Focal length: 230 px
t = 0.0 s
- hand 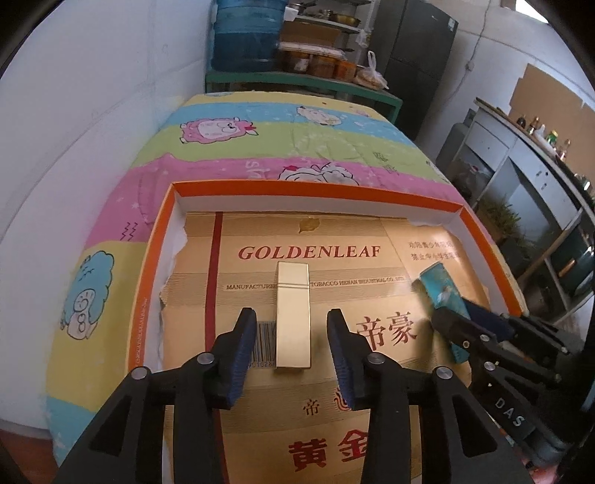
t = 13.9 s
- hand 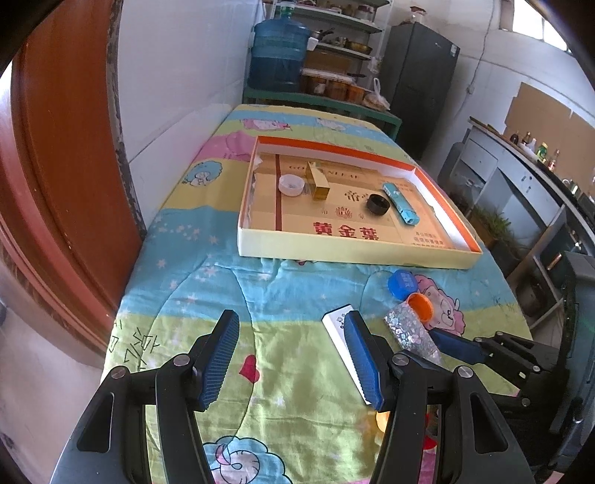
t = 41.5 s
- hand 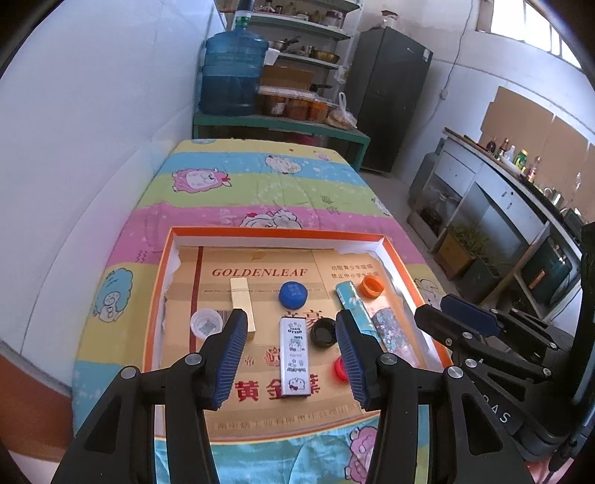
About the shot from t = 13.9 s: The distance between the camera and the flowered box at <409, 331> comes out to one hundred fifty-nine millimetres.
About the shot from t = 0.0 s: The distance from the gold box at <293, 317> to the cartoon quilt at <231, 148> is two hundred thirty-one millimetres.
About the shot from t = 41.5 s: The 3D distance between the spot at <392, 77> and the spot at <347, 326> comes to two thousand one hundred ninety-nine millimetres.
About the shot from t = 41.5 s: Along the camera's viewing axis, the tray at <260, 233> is two hundred eighty-five millimetres out.
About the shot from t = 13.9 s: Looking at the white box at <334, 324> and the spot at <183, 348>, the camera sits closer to the spot at <183, 348>.
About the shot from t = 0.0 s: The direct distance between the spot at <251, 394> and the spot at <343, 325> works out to sixty-two millimetres.
